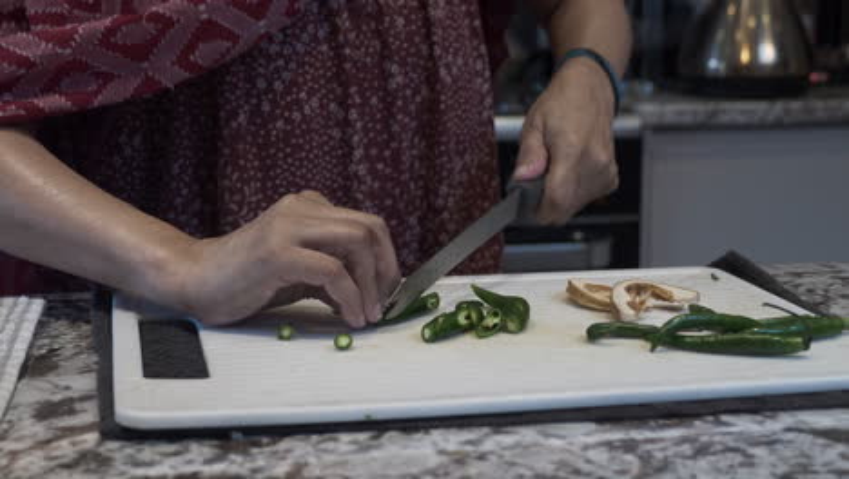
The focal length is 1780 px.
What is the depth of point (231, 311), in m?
1.159
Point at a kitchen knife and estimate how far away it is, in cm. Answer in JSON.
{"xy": [468, 242], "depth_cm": 125.3}
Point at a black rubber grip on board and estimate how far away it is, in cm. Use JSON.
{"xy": [171, 349], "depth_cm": 113.2}
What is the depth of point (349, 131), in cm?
136.9
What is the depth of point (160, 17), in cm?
122.9
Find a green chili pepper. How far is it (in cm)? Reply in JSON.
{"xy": [737, 343], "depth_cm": 111.1}
